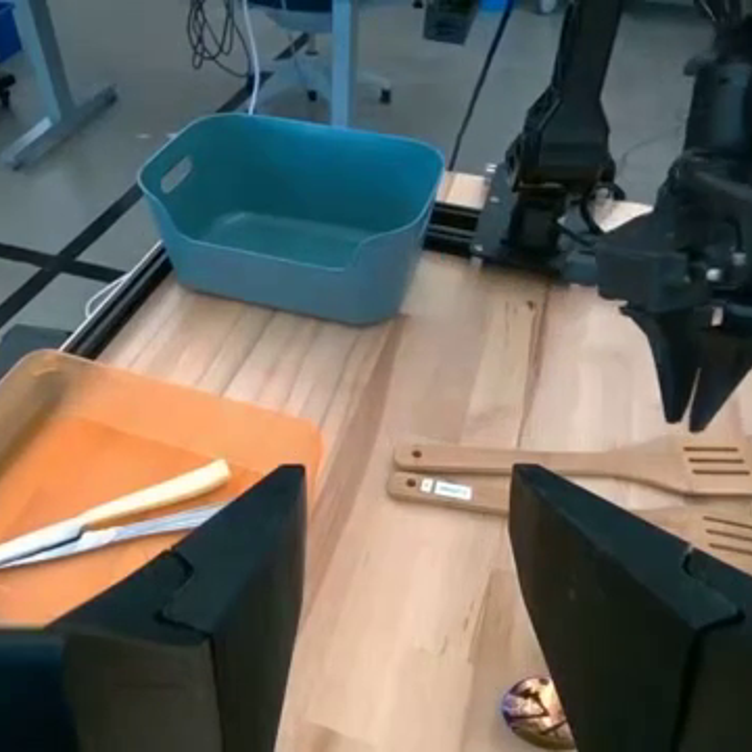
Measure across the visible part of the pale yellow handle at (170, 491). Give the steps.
Real span ~ 11.2 cm
Edges: (82, 525), (228, 470)
Apparent span = sqrt((228 - 82)**2 + (525 - 470)**2) = 156 px
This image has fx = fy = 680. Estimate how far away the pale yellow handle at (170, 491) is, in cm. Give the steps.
Distance = focal length * real span / apparent span = 680 * 11.2 / 156 = 48.8 cm
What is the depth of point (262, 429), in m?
0.51
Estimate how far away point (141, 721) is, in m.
0.04
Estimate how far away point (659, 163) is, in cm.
272.7
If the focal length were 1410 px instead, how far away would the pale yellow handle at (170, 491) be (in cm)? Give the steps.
Distance = focal length * real span / apparent span = 1410 * 11.2 / 156 = 101.2 cm
